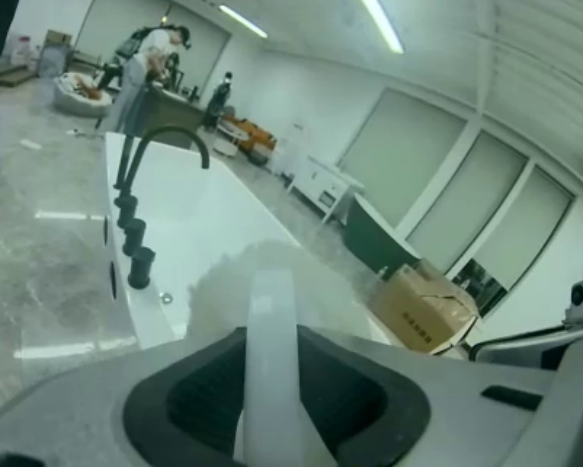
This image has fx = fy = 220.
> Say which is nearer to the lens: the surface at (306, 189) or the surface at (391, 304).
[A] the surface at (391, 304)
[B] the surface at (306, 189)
[A]
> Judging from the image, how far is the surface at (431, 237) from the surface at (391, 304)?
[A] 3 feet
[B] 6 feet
[B]
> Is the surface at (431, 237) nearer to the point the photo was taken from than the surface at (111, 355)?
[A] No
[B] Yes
[A]
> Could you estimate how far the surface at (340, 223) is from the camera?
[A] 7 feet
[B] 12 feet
[B]
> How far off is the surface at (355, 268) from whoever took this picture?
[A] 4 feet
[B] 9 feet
[B]
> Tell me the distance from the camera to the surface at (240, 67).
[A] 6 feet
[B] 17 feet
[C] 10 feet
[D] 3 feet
[B]
